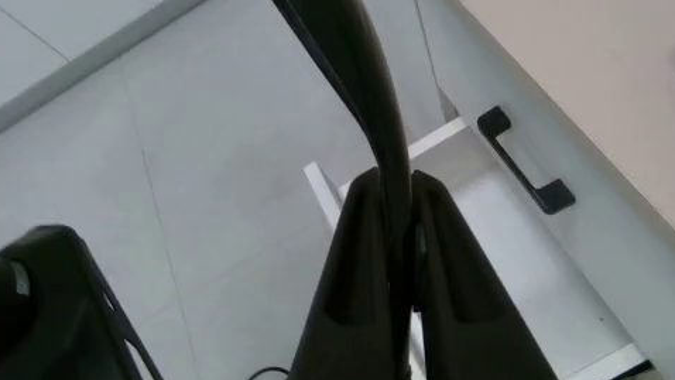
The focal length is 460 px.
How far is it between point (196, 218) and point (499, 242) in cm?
94.4

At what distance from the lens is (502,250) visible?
1.990 feet

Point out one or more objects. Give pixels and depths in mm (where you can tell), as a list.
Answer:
- spoon handle (338, 58)
- drawer (535, 295): 568 mm

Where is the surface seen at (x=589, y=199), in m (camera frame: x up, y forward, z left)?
(-0.007, 0.297, -0.169)

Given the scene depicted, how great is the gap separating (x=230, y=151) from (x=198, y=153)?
0.394ft

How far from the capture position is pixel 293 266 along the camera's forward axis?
114.8 cm

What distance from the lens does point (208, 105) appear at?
4.841ft

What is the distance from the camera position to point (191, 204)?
135.4 cm

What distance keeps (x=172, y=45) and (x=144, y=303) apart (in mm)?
902

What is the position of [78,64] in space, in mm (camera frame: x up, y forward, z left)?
(449, 1692, 925)

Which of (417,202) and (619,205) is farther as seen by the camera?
(619,205)

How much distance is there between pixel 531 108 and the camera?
0.308 m

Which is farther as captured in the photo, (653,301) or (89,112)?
(89,112)

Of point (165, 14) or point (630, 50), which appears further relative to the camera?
point (165, 14)

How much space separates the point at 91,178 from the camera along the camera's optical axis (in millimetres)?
1562

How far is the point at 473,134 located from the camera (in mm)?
577

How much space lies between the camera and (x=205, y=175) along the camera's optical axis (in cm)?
137.4

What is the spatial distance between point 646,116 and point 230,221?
1161mm
